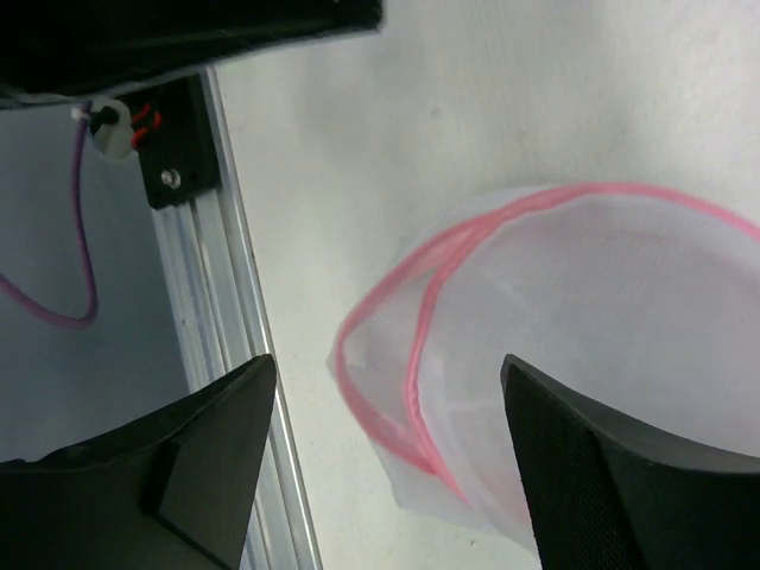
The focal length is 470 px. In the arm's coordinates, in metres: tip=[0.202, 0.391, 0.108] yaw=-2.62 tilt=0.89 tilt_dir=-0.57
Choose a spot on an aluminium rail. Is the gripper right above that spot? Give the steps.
Aluminium rail: at (232, 356)
Where the gripper would land: (485, 307)
Error right in the image ≈ -0.184 m
Error up in the image ≈ -0.049 m
Image right, in the arm's axes = (cos(yaw), sin(yaw)) = (cos(-2.62), sin(-2.62)) = (-0.867, -0.498)
Image up, in the arm's axes = (-sin(yaw), cos(yaw)) = (0.498, -0.867)
Move = error right × image right + error up × image up = -0.184 × (-0.867, -0.498) + (-0.049) × (0.498, -0.867) = (0.135, 0.134) m
New position = tip + move = (0.202, 0.391) + (0.135, 0.134) = (0.337, 0.525) m
Distance to move = √(0.135² + 0.134²) = 0.190 m
Lined up (within 0.02 m)? 0.190 ≥ 0.02, so no
